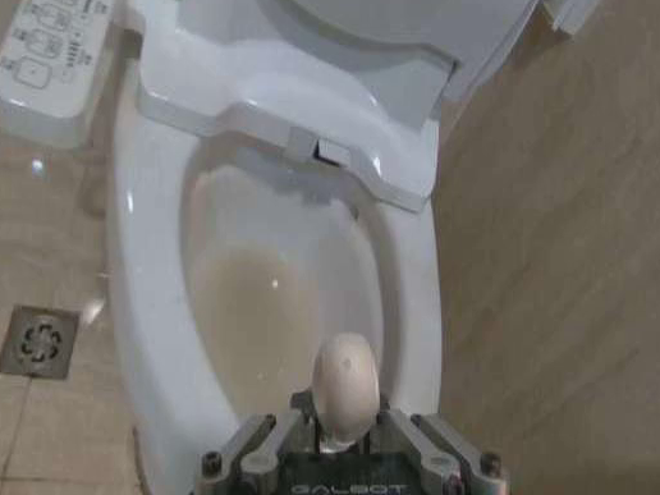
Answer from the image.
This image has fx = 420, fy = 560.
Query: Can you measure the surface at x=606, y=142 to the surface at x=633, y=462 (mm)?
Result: roughly 364 millimeters
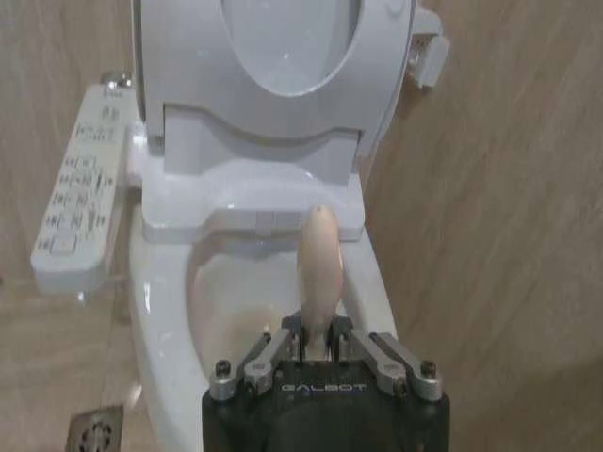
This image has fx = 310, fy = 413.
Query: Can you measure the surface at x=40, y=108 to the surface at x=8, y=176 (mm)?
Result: roughly 143 millimeters
